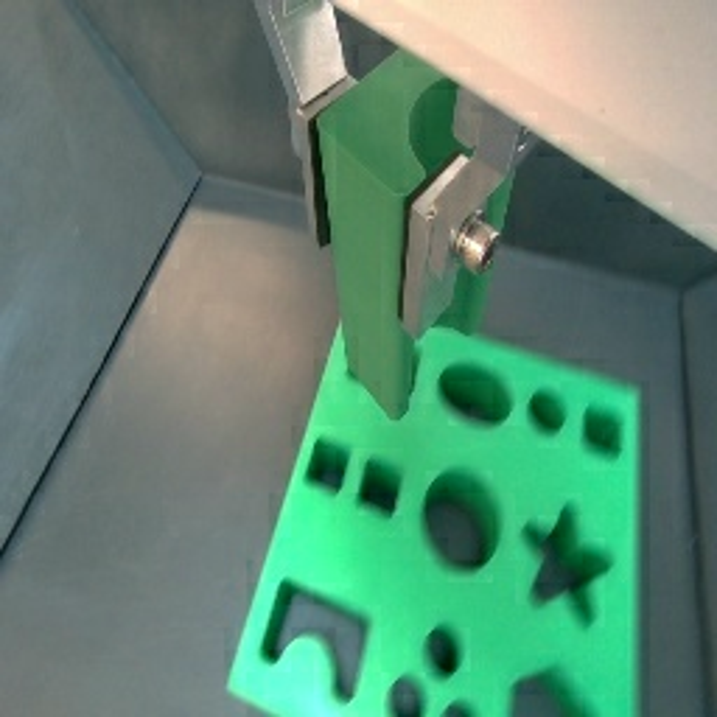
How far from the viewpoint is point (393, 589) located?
0.920 feet

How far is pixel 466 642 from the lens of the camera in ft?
0.874

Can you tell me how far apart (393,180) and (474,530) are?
0.276 meters

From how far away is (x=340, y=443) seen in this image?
0.320 m

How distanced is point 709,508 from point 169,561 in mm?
417

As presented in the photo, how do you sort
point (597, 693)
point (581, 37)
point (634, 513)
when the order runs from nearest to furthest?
point (581, 37) → point (597, 693) → point (634, 513)

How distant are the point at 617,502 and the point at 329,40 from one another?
0.291m

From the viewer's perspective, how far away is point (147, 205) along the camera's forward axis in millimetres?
456

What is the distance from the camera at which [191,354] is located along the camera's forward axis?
0.412 meters

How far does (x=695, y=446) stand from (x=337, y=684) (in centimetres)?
31.5

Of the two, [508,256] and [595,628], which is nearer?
[595,628]

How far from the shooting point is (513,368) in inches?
13.22

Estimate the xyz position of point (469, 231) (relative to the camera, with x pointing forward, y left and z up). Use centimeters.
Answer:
(10.7, -2.9, 2.3)

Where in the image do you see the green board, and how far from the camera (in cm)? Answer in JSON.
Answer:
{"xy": [379, 575], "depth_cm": 28.4}

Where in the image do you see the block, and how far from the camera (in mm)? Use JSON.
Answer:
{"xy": [379, 267], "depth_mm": 130}

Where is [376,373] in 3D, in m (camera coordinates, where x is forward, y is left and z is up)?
(0.171, -0.010, -0.005)

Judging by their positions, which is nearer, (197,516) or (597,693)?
(597,693)

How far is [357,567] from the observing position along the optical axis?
28.7cm

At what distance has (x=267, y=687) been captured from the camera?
26.3 centimetres
